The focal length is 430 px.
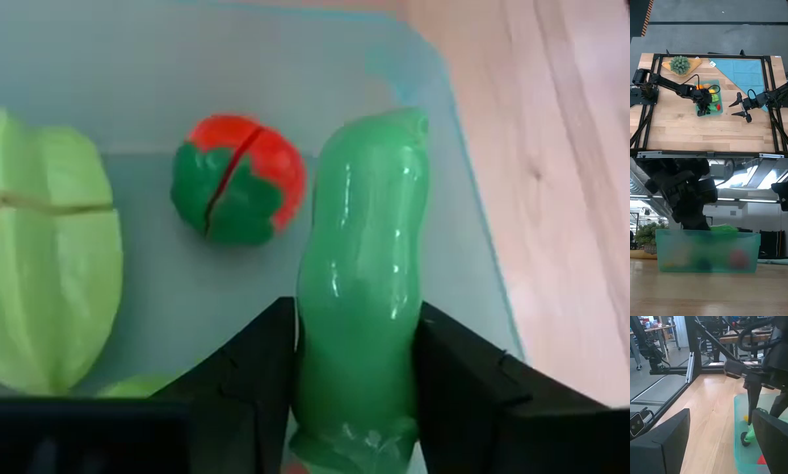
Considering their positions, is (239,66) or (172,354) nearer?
(172,354)

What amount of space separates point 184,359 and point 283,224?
2.21 inches

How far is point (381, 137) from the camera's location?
0.286 feet

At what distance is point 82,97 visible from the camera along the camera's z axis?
6.25 inches

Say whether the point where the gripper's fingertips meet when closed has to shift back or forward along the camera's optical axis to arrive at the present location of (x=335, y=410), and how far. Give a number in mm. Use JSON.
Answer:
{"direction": "back", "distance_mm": 24}

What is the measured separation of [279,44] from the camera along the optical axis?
19.7 cm

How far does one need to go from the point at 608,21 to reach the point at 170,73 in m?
0.30

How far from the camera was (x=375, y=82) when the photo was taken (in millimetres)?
208

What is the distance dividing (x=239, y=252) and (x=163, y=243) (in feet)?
0.09

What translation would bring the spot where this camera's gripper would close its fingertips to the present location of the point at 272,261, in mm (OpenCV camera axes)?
(-24, -11, 53)

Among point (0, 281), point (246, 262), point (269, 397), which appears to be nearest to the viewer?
point (269, 397)

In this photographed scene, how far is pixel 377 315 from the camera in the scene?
8.2cm

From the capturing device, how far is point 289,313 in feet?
0.30

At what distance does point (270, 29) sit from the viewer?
19.8 centimetres

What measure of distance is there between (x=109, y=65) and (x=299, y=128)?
0.263ft

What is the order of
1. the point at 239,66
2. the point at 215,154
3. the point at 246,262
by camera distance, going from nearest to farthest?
the point at 215,154
the point at 246,262
the point at 239,66

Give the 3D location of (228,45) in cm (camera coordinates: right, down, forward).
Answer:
(-3.8, -8.5, 18.8)

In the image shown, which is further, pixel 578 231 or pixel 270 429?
pixel 578 231

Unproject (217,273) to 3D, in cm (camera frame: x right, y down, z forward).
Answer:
(-3.6, 1.3, 15.4)

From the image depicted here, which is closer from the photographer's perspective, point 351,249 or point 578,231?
point 351,249

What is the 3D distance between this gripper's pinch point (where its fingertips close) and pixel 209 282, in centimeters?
6.3

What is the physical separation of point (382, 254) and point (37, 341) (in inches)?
3.47

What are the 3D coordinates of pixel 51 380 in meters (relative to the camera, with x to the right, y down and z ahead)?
(-0.068, 0.037, 0.107)

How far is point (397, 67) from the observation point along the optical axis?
21.6 cm

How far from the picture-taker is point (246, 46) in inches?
7.50

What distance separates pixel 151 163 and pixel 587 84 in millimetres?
260

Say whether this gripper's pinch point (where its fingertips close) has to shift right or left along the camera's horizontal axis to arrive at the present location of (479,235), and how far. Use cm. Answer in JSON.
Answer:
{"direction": "right", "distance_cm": 6.9}
